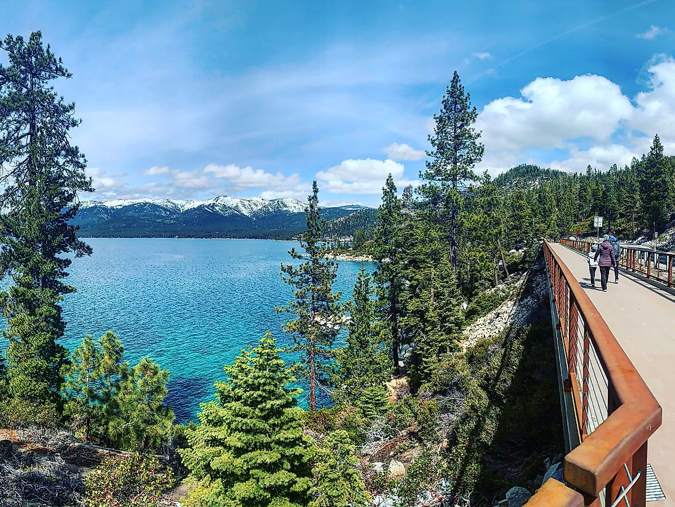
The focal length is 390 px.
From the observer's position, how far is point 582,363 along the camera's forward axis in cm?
404

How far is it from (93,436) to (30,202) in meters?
12.2

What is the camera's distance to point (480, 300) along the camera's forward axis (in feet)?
104

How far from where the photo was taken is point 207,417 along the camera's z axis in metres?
11.8

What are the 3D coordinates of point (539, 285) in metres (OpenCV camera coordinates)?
(11.68, 1.88, 22.73)

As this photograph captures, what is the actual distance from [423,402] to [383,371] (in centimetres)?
861

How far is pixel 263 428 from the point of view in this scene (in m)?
10.2

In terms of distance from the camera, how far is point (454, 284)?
2796 cm

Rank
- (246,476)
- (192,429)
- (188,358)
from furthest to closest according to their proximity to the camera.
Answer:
1. (188,358)
2. (192,429)
3. (246,476)

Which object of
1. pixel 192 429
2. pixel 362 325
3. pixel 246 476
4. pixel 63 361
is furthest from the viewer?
pixel 362 325

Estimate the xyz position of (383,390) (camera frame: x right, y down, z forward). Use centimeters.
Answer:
(238, 708, 2017)

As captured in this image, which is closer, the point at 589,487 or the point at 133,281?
the point at 589,487

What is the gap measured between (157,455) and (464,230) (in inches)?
1339

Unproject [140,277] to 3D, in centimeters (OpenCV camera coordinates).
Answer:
(-3924, 481, 7775)

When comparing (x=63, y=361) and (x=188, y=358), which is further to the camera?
(x=188, y=358)

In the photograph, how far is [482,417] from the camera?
1253cm

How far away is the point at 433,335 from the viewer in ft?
74.1

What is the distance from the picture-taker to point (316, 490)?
11.1 meters

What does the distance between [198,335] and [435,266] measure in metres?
24.6

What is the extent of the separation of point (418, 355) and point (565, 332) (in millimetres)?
20320

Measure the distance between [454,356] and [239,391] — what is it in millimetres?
13551

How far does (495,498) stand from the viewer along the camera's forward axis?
961 centimetres
